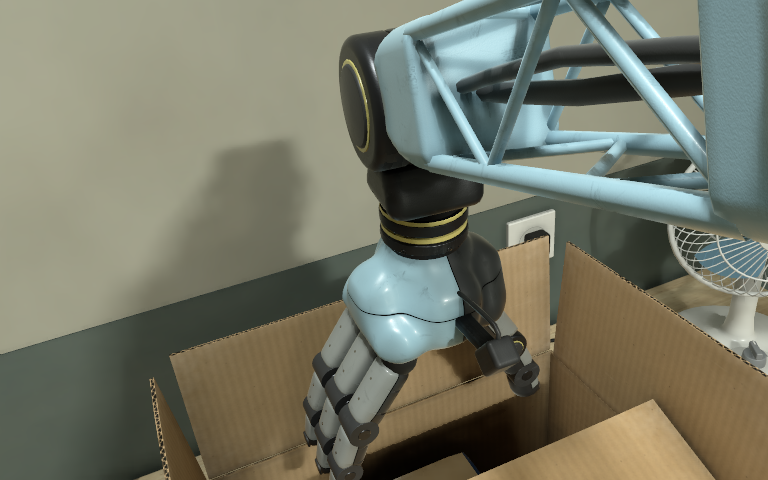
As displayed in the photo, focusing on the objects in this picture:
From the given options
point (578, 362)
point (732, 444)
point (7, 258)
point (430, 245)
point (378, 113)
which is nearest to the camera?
point (378, 113)

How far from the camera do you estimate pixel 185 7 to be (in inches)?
27.11

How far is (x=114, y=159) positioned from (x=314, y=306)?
328 millimetres

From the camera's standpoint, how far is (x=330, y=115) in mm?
804

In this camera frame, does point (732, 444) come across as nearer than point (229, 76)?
Yes

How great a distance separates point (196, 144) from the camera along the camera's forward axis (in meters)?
0.754

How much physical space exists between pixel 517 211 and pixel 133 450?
63.6 cm

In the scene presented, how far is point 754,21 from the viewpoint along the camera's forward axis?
11.8 centimetres

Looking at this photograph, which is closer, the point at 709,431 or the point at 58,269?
the point at 709,431

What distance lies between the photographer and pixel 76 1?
64.7cm

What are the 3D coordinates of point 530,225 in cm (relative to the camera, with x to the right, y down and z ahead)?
(22.1, -2.2, 99.6)

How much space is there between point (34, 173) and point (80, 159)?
0.048m

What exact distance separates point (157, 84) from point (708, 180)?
668 mm

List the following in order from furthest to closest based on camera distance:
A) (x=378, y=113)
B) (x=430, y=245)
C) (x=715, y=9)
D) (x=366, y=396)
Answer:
(x=366, y=396) → (x=430, y=245) → (x=378, y=113) → (x=715, y=9)

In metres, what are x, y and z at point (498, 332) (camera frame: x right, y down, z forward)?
(0.069, 0.055, 0.396)

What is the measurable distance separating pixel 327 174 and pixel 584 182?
26.11 inches

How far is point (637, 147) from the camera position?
255 millimetres

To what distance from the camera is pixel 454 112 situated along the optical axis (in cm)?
27.1

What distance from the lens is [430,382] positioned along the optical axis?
2.173ft

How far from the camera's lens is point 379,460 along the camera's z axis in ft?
2.231

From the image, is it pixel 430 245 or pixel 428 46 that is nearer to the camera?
pixel 428 46

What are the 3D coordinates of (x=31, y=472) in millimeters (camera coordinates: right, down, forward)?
(-451, 298, 847)

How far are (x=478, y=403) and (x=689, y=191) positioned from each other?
580 millimetres
